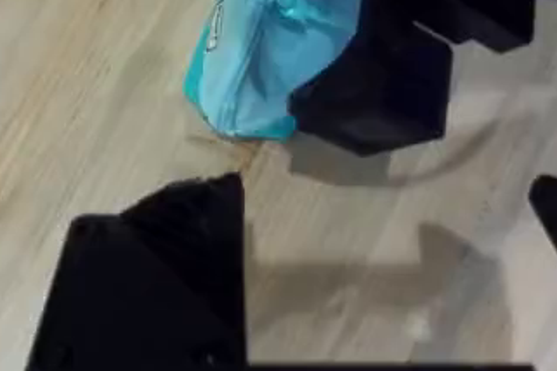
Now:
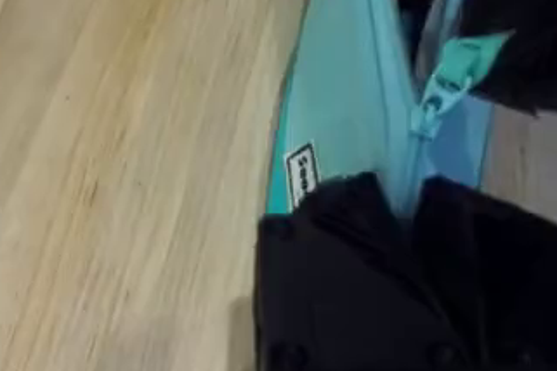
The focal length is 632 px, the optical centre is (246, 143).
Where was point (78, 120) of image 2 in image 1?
out of view
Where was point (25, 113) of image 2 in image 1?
out of view
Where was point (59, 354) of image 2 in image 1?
[61, 93]
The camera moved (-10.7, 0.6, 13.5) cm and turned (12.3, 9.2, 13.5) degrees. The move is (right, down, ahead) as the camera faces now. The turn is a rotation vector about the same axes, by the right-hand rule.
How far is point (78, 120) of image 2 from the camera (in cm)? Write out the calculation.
Same point in image 1: out of view, so can't triangulate
Estimated depth ≈ 30.3 cm
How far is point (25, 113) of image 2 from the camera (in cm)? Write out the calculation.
Same point in image 1: out of view, so can't triangulate
Estimated depth ≈ 30.4 cm
